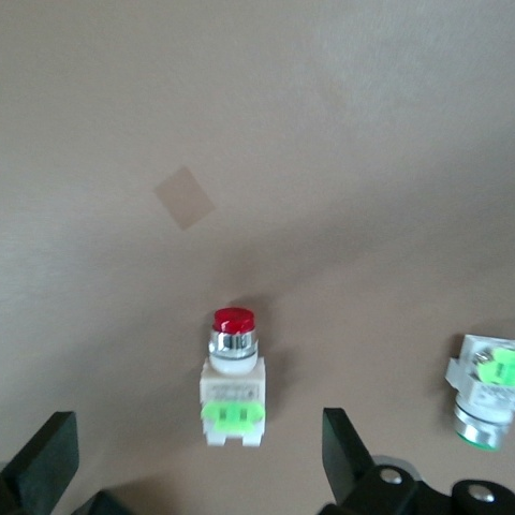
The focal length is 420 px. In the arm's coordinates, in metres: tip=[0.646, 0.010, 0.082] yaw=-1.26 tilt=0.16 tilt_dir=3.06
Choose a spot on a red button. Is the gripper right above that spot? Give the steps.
Red button: at (233, 378)
Where the gripper would land: (218, 342)
Gap right in the image ≈ 0.009 m
Gap up in the image ≈ -0.021 m
Image right, in the arm's axes = (cos(yaw), sin(yaw)) = (cos(-1.26), sin(-1.26)) = (0.306, -0.952)
Image up, in the arm's axes = (-sin(yaw), cos(yaw)) = (0.952, 0.306)
Move = gap right × image right + gap up × image up = 0.009 × (0.306, -0.952) + (-0.021) × (0.952, 0.306) = (-0.017, -0.015) m
Target = tip + move = (0.646, 0.010) + (-0.017, -0.015) = (0.629, -0.005) m
Length of the move = √((-0.017)² + (-0.015)²) = 0.023 m
Lined up (within 0.02 m)? 0.023 ≥ 0.02, so no
